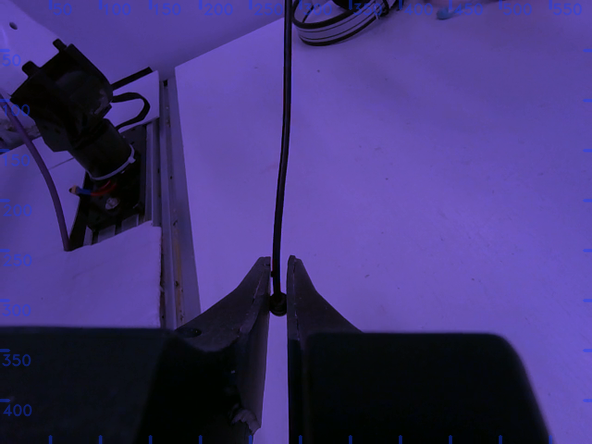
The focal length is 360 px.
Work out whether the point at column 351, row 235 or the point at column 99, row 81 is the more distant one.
I think the point at column 99, row 81.
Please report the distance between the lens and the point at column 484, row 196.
Roughly 284 mm from the viewpoint.
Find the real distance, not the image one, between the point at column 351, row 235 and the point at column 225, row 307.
It comes to 218 mm.
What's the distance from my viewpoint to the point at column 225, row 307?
Somewhere near 93 mm.
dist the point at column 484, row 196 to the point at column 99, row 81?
It's about 408 mm.
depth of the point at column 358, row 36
Roughly 522 mm.
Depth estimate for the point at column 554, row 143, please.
Its depth is about 295 mm.
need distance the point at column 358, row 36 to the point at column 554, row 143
About 332 mm apart.
